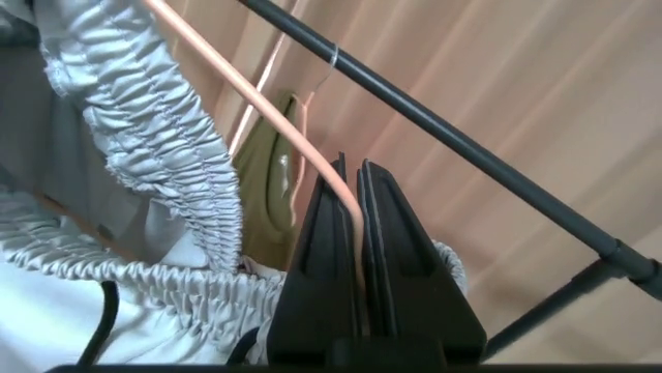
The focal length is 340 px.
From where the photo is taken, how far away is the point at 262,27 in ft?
1.94

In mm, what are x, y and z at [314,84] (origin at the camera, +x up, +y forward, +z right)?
(186, 606, -21)

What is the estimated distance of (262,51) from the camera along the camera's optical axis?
61.1cm

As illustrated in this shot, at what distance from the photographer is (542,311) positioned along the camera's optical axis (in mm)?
398

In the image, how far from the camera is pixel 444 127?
0.35 m

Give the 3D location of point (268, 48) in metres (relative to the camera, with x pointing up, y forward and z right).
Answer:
(0.250, 0.601, -0.104)

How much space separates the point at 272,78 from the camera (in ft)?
2.05

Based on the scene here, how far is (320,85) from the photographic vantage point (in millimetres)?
581

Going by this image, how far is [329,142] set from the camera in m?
0.65

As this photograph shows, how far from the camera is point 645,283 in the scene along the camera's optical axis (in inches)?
13.20

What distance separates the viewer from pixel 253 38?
0.60 m

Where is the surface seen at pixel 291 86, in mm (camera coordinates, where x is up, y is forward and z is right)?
(187, 621, -66)
